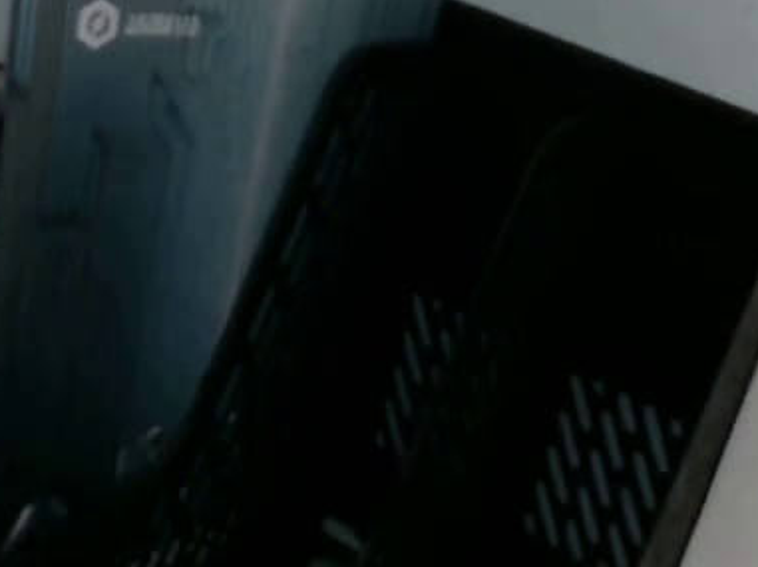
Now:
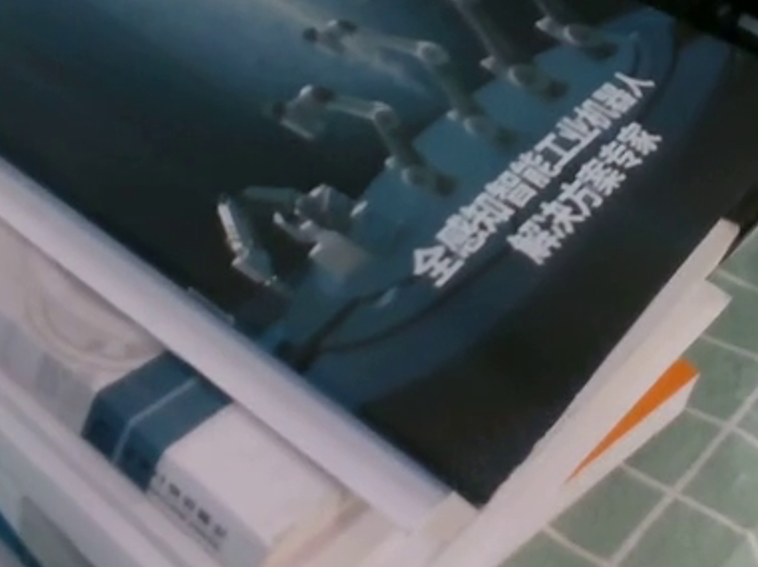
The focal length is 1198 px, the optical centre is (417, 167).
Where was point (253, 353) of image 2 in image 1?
out of view
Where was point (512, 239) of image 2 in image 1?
out of view
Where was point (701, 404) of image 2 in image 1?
out of view
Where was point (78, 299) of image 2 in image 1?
out of view
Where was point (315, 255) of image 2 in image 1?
out of view
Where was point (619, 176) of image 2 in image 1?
out of view
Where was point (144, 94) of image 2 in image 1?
out of view
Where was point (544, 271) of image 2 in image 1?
out of view
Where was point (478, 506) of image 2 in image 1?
out of view
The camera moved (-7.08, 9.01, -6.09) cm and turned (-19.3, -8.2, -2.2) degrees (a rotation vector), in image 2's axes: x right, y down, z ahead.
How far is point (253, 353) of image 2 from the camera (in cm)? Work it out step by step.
Match in image 1: out of view, so can't triangulate
Estimated depth ≈ 26.3 cm
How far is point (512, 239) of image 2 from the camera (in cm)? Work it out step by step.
Match in image 1: out of view, so can't triangulate
Estimated depth ≈ 29.9 cm
